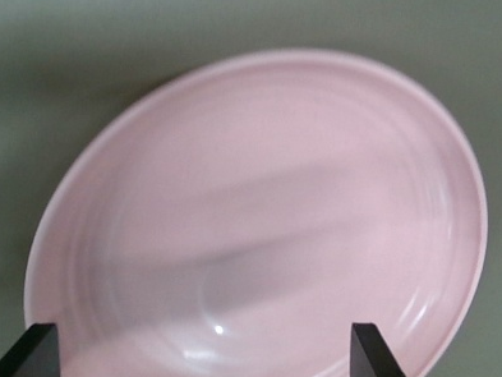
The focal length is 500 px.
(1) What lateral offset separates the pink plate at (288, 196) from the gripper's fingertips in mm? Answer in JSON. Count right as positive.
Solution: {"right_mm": 33}
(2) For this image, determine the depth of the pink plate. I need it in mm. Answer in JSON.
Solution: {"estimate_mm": 216}
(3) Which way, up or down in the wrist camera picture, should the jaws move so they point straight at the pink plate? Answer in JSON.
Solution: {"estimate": "up"}
